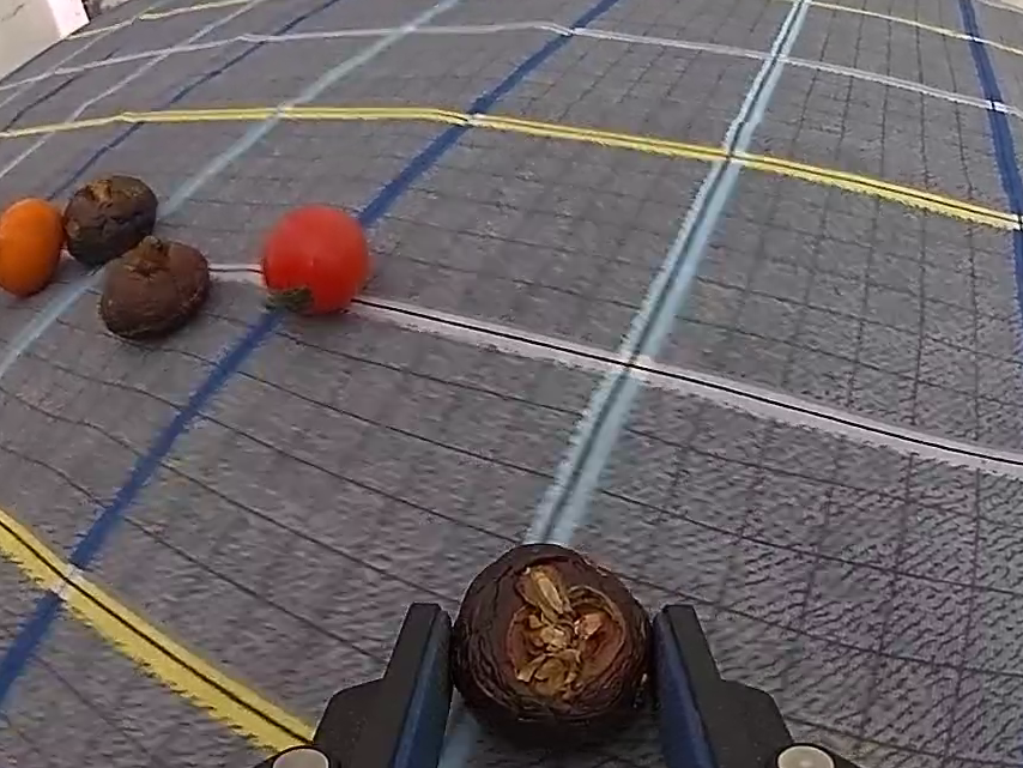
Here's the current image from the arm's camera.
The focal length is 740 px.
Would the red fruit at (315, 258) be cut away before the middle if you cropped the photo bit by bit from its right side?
no

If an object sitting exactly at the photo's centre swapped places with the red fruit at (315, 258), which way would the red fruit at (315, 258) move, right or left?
right

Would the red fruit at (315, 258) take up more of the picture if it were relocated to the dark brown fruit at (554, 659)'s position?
yes

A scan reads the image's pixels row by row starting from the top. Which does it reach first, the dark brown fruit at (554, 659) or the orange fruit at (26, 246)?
the orange fruit

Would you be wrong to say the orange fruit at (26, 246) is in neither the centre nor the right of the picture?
no

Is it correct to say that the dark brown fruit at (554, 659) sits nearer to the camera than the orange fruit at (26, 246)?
yes

